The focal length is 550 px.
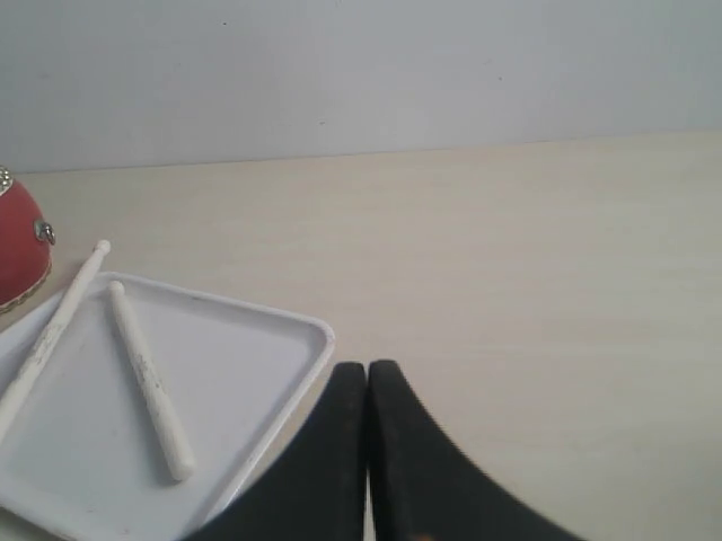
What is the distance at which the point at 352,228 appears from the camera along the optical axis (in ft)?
1.776

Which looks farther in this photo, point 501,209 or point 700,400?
point 501,209

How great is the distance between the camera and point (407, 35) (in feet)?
1.980

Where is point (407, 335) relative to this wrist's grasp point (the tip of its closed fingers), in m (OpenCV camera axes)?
(0.034, 0.029, 0.283)

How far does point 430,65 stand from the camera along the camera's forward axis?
24.39 inches

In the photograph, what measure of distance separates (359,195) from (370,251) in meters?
0.117

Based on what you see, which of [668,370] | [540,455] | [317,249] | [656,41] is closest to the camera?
[540,455]

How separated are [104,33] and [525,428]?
610 millimetres

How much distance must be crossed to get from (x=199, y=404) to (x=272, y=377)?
0.163 ft

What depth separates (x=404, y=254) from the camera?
1.623ft

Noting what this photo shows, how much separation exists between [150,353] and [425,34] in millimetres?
426

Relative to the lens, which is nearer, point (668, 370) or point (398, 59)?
point (668, 370)

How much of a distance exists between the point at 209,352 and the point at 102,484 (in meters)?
0.110

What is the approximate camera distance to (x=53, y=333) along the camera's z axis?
1.414 feet

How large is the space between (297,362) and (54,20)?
518 mm

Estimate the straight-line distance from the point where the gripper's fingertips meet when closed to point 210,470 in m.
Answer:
0.238

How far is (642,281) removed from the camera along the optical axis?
436 mm

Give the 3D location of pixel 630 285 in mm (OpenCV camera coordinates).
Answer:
(209, 28, 432)

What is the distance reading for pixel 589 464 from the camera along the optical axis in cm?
30.4

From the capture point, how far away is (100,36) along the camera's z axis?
0.643 meters

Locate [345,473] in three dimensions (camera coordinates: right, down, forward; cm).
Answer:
(-0.2, 3.0, 7.5)

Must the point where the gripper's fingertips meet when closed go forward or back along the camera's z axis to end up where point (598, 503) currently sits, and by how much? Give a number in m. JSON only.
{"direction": "forward", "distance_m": 0.165}

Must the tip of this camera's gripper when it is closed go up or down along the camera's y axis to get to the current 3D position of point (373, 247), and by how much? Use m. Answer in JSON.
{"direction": "up", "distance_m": 0.035}

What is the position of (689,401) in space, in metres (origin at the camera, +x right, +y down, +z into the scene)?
(0.197, 0.091, 0.335)

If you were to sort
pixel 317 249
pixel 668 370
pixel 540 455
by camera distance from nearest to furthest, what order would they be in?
1. pixel 540 455
2. pixel 668 370
3. pixel 317 249

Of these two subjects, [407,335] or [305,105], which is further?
[305,105]

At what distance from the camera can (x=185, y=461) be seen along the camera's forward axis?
32.2cm
